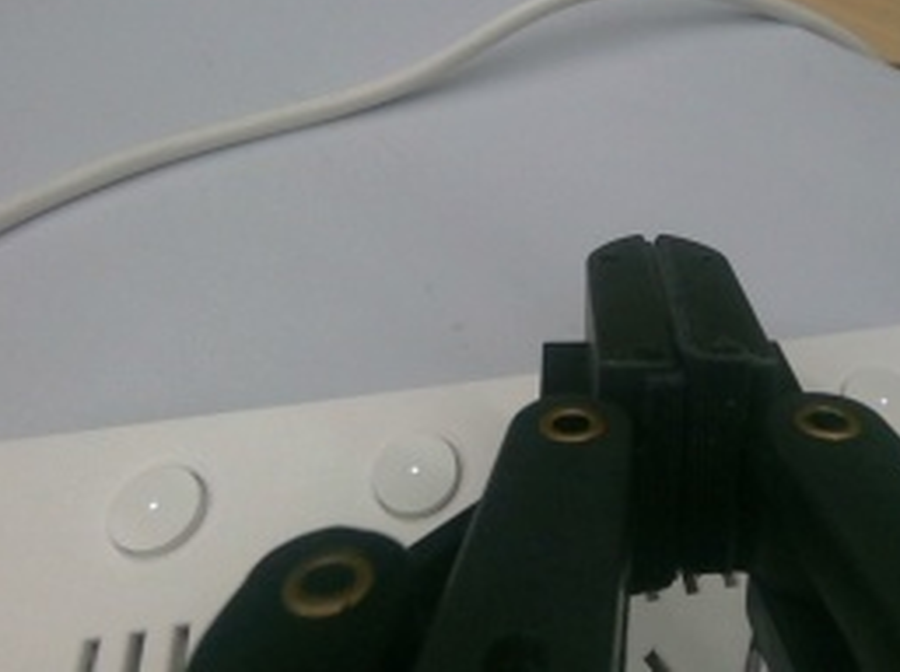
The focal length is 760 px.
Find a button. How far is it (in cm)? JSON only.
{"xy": [418, 474], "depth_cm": 12.8}
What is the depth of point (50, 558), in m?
0.12
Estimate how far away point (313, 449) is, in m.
0.13
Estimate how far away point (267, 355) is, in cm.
17.6
